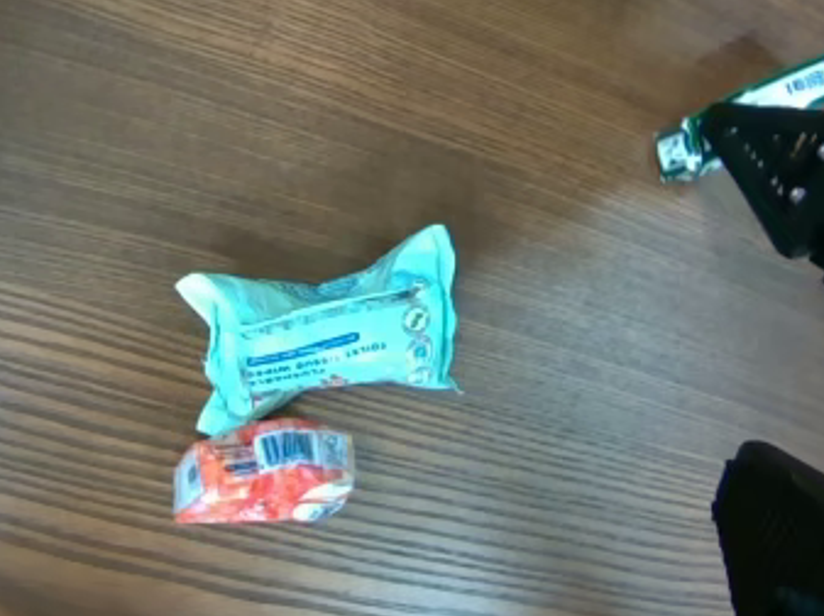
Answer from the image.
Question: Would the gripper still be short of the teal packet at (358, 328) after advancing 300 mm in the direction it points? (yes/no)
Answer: No.

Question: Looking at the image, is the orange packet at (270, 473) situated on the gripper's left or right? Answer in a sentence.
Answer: To line up with the orange packet at (270, 473), the gripper must shift left.

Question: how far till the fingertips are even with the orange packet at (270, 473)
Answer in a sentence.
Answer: Depth-wise, along the approach, the orange packet at (270, 473) lies in front of the fingers by 177 mm.

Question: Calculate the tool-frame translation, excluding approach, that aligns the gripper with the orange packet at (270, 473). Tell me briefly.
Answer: Go 25 mm to the left and 172 mm down.

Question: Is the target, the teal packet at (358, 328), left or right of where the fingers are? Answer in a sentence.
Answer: In the photo, the teal packet at (358, 328) is found to the right of the gripper.

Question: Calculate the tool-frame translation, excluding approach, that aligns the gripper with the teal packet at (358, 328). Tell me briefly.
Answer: It's 12 mm to the right and 122 mm down.

